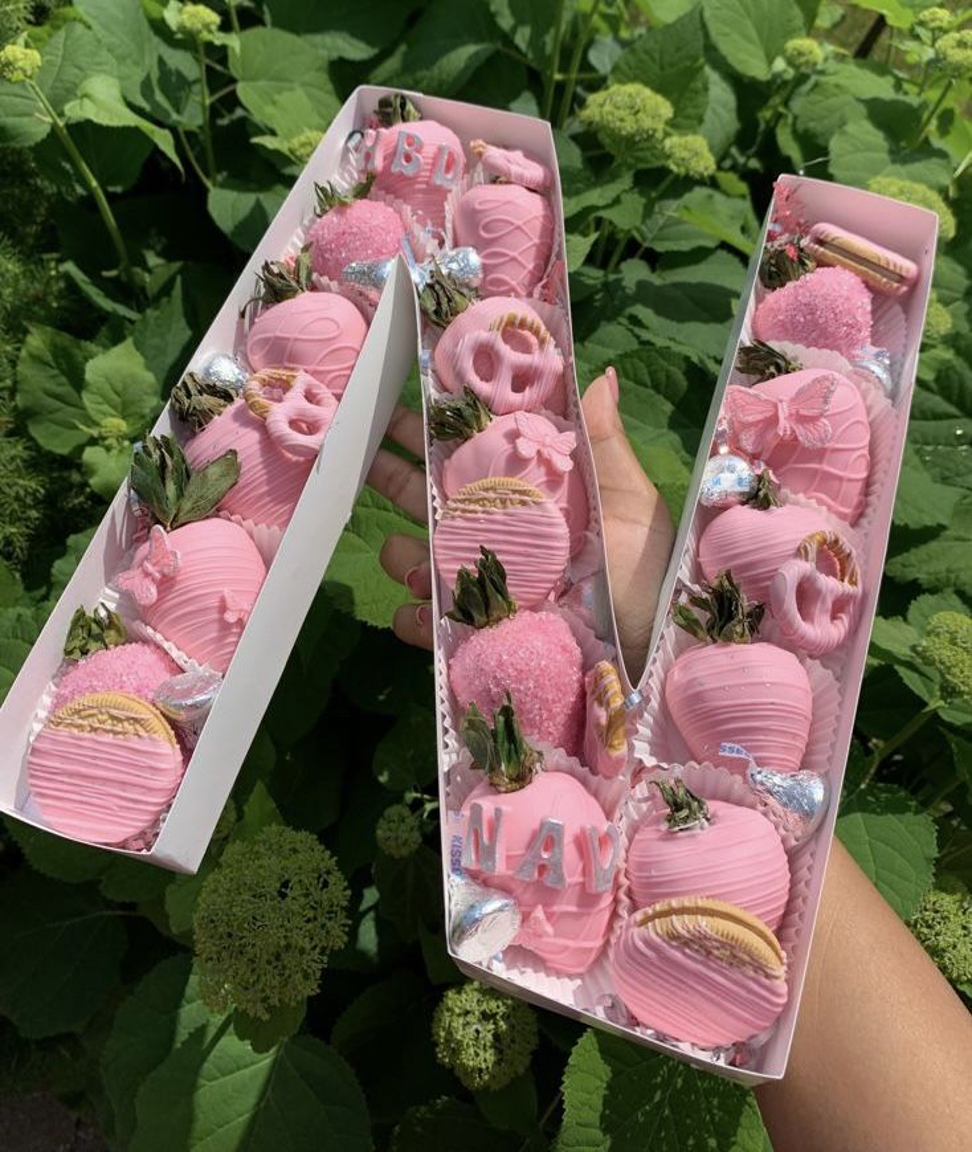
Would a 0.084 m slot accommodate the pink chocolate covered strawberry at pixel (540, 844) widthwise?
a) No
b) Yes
b

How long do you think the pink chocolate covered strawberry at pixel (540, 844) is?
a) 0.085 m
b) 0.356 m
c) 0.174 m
a

